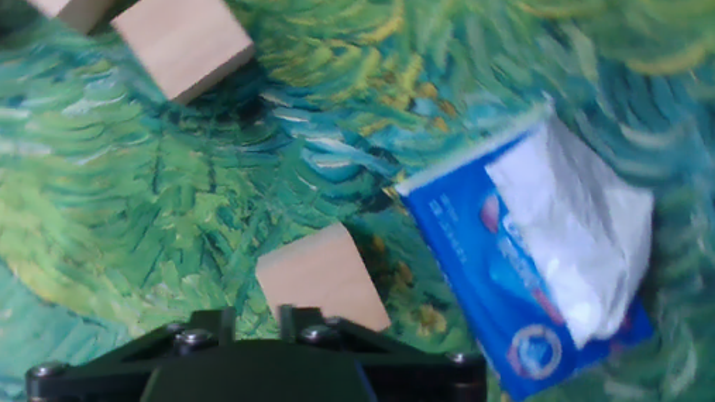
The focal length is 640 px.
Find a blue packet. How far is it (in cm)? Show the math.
Position in the image: (453, 202)
Edge pixels: (471, 156), (583, 368)
Size in pixels = √((583 - 471)² + (368 - 156)²) = 240 px
Actual size ≈ 14.2 cm
Distance = focal length × actual size / size in pixels = 640 × 14.2 / 240 = 37.9 cm
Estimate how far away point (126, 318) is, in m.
0.432
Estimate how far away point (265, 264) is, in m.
0.391
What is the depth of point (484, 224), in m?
0.386
